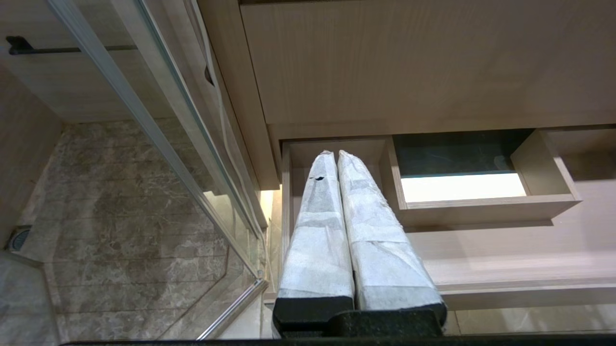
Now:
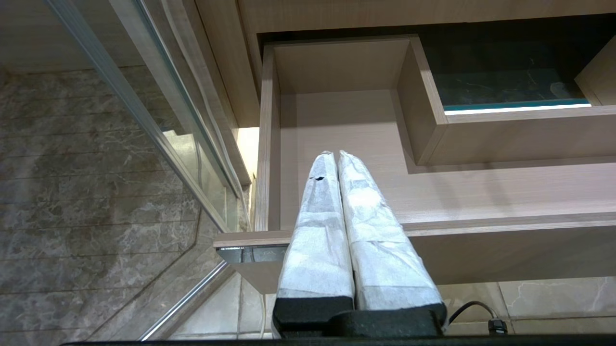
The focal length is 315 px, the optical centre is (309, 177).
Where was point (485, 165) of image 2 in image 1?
[440, 228]
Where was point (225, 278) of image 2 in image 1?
[249, 302]
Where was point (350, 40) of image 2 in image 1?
[345, 139]
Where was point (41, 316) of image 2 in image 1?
[113, 330]
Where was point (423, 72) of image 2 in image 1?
[392, 166]
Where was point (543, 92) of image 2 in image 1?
[488, 164]
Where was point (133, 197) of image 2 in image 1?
[175, 235]
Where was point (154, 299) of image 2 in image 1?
[198, 318]
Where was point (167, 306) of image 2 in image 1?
[208, 323]
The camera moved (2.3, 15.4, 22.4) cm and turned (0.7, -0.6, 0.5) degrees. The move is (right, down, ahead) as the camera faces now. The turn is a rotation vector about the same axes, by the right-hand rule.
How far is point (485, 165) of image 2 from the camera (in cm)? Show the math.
Match in image 1: (440, 228)
Lens distortion: small
Without the rotation = (440, 228) rotated by (-0.7, 0.6, -0.5) degrees = (445, 231)
Shift in y = 231 - 165 = 66 px
Pixels from centre = 231 - 177 = 54 px
Depth = (focal length * move down - pixels from centre * move ahead) / shift = (315 * 15.4 - 54 * 22.4) / 66 = (4851 - 1209.6) / 66 = 3641.4 / 66 = 55.2 cm
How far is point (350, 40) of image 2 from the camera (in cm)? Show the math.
Match in image 1: (345, 139)
Lens distortion: small
Without the rotation = (345, 139) rotated by (-0.7, 0.6, -0.5) degrees = (348, 143)
Shift in y = 143 - 40 = 103 px
Pixels from centre = 143 - 177 = -34 px
Depth = (focal length * move down - pixels from centre * move ahead) / shift = (315 * 15.4 - (-34) * 22.4) / 103 = (4851 - (-761.6)) / 103 = 5612.6 / 103 = 54.5 cm
